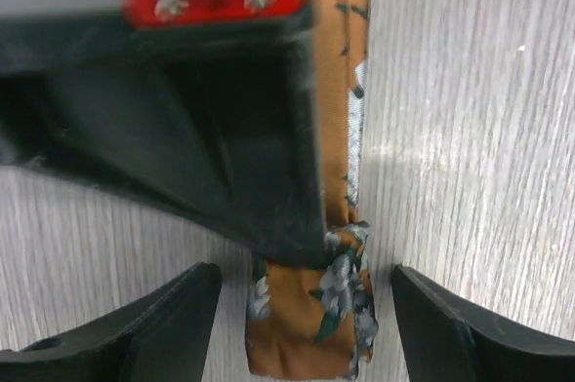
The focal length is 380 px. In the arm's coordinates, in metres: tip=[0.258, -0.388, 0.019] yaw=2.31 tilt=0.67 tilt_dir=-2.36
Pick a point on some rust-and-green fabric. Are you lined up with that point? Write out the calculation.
Rust-and-green fabric: pixel (310, 328)
Going straight down, the gripper lands at: (304, 273)
Gap right in the picture ~ 0.004 m
Gap up in the picture ~ -0.008 m
Picture right, in the arm's axes = (cos(yaw), sin(yaw)) = (cos(2.31), sin(2.31)) = (-0.674, 0.739)
Picture up, in the arm's axes = (-sin(yaw), cos(yaw)) = (-0.739, -0.674)
Move = gap right * picture right + gap up * picture up = 0.004 * (-0.674, 0.739) + (-0.008) * (-0.739, -0.674) = (0.003, 0.008) m
Goal = tip + move = (0.258, -0.388) + (0.003, 0.008) = (0.261, -0.380) m
Length of the move = sqrt(0.003**2 + 0.008**2) = 0.009 m
Lined up (within 0.02 m)? 0.009 < 0.02, so yes
